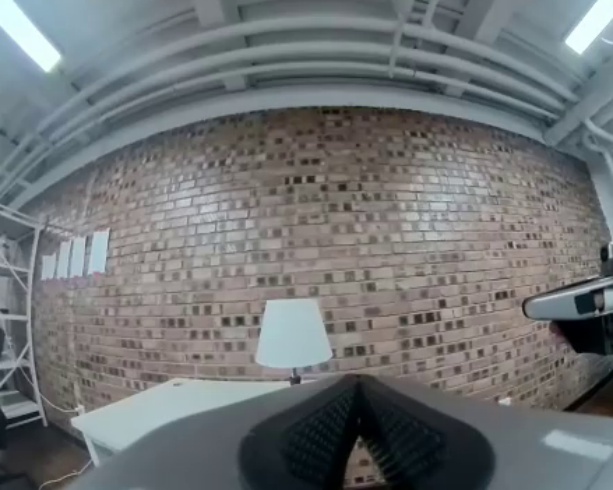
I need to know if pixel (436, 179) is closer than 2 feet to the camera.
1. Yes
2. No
2. No
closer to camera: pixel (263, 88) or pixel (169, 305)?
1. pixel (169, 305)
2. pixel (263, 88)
1. pixel (169, 305)
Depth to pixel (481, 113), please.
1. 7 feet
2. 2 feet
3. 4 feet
3. 4 feet
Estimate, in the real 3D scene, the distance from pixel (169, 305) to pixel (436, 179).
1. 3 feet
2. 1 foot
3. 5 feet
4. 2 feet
3. 5 feet
